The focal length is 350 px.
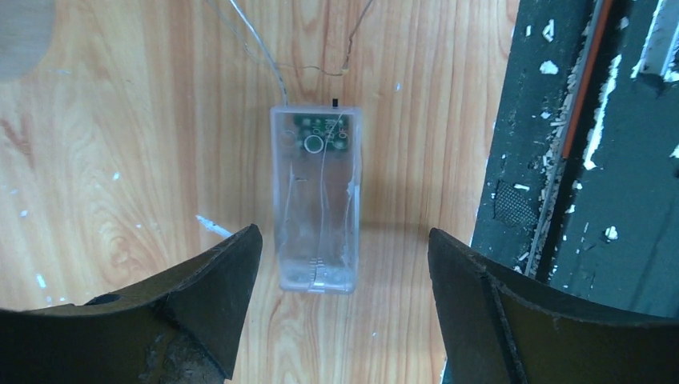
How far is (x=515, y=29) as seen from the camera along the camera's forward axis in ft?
0.45

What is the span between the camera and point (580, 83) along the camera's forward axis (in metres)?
0.14

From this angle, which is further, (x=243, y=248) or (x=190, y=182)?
(x=190, y=182)

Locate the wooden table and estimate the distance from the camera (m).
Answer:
[121,120], 0.145 m

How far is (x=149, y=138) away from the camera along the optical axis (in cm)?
14.7

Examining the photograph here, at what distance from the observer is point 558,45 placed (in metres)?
0.14

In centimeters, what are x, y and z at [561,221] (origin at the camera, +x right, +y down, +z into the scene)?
(9.4, 1.1, 15.0)

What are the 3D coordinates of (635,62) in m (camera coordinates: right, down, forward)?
(0.107, -0.049, 0.126)

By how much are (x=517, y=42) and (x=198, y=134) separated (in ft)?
0.45

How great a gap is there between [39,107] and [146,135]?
0.05 metres

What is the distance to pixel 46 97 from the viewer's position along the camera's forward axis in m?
0.14

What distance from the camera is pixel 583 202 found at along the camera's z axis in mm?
145

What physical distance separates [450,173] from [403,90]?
3.9 centimetres

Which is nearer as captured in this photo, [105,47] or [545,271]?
[105,47]

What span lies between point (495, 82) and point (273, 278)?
129 mm

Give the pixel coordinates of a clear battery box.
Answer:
[316, 201]

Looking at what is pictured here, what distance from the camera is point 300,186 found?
14.8cm

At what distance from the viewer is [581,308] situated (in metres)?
0.07

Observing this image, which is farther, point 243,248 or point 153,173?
point 153,173
